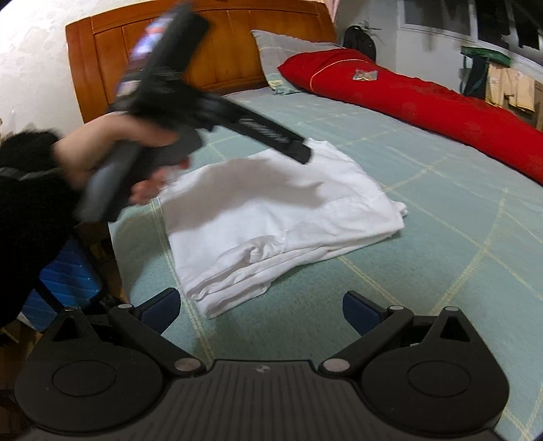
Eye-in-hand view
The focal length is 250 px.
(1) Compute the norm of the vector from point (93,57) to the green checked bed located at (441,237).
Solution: 1.167 m.
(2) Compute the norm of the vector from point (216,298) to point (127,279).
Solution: 0.121 m.
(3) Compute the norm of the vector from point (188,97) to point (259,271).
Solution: 0.147 m.
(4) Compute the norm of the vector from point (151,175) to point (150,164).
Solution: 0.011 m.
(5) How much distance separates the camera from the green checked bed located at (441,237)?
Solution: 0.233 m.
